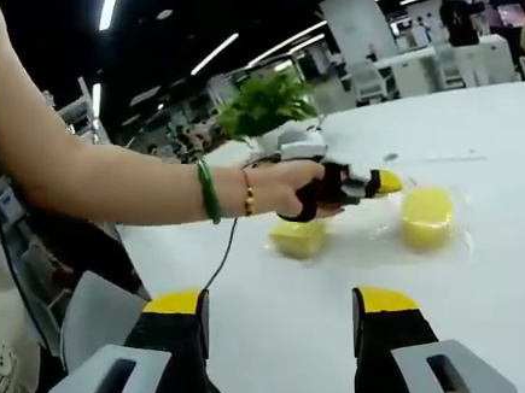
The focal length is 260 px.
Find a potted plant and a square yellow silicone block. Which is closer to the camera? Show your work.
Potted plant: pixel (266, 105), depth ≈ 84.8 cm
Square yellow silicone block: pixel (297, 240), depth ≈ 41.2 cm
Compare the depths: 41.2 < 84.8
Answer: square yellow silicone block
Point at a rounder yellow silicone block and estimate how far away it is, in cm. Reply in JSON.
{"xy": [426, 210], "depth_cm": 32.0}
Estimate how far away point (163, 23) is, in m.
3.125
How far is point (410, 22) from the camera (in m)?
4.330
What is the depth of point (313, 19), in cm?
477.6
